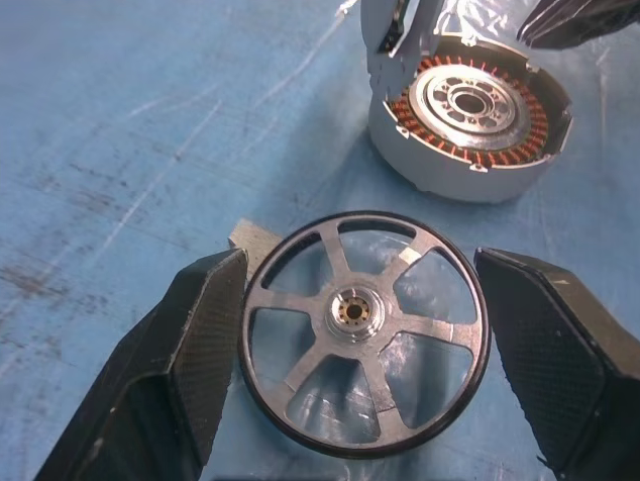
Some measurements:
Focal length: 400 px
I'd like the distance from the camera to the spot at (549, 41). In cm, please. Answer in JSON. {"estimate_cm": 17.2}
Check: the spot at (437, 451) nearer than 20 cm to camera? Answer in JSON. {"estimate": true}
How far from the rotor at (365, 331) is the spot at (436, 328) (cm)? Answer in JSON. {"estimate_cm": 2.7}
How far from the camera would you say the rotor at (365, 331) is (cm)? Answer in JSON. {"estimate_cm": 13.6}
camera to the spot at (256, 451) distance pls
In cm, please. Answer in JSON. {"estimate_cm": 13.2}
